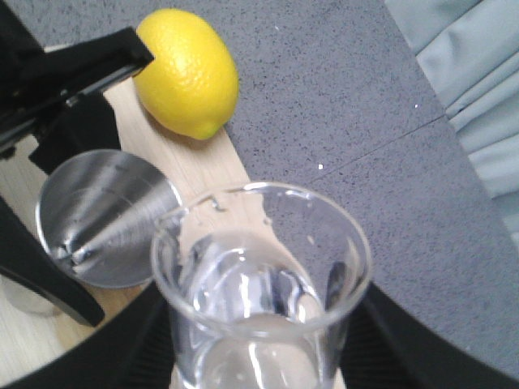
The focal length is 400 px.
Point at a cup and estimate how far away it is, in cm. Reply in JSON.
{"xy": [262, 263], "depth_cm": 11.6}
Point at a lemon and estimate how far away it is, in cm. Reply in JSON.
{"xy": [188, 85], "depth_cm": 23.5}
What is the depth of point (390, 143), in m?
0.429
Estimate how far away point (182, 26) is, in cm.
24.1
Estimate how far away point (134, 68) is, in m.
0.188
